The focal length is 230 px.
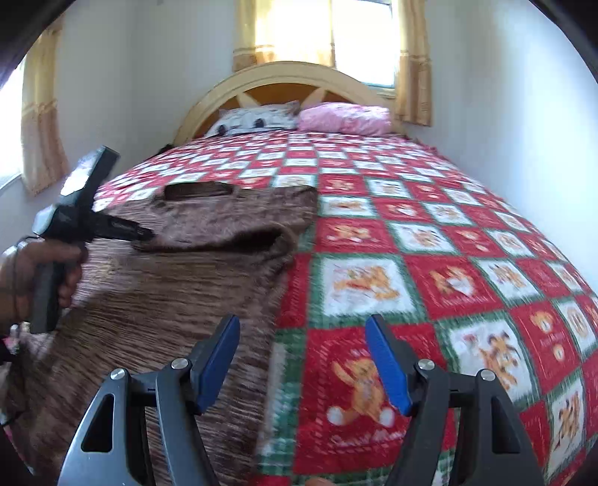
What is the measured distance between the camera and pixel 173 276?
0.207 metres

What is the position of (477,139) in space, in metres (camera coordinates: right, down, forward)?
(1.465, -0.982, 1.295)

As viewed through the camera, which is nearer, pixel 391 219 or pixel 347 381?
pixel 347 381

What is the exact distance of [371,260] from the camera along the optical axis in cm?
22.3

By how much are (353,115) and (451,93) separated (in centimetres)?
106.9

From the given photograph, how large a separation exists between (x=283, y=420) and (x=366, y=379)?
2.12 inches

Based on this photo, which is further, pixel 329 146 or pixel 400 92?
pixel 400 92

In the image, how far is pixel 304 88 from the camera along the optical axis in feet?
4.418

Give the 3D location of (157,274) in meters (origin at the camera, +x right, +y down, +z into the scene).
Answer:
(-0.154, 0.018, 0.212)

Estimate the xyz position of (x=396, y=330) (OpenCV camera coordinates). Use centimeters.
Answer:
(6.8, 5.1, 14.8)

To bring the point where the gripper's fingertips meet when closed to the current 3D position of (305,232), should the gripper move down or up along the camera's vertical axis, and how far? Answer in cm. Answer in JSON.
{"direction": "up", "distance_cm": 6.7}

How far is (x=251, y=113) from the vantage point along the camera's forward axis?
127.7 centimetres

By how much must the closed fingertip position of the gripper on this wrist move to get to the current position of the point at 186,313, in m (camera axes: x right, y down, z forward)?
(-0.092, 0.008, 0.034)

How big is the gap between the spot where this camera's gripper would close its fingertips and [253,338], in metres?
0.036

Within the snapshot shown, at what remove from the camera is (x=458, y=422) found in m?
0.085

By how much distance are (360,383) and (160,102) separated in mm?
2341

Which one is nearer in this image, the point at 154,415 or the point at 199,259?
the point at 154,415

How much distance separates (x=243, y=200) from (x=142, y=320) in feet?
0.805

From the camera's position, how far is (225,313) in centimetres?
16.1

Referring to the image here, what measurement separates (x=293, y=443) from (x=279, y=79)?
1864 mm

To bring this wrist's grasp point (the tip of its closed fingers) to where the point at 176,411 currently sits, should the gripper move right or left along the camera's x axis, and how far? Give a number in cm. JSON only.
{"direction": "left", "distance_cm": 3.7}

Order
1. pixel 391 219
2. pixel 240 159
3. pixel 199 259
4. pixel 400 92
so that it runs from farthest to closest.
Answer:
pixel 400 92, pixel 240 159, pixel 391 219, pixel 199 259

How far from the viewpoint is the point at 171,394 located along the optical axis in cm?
5.4

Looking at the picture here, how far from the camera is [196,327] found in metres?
0.151

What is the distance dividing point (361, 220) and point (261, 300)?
0.196 metres

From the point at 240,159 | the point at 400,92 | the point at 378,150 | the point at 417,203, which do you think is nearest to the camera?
the point at 417,203

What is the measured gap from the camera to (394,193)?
0.409 meters
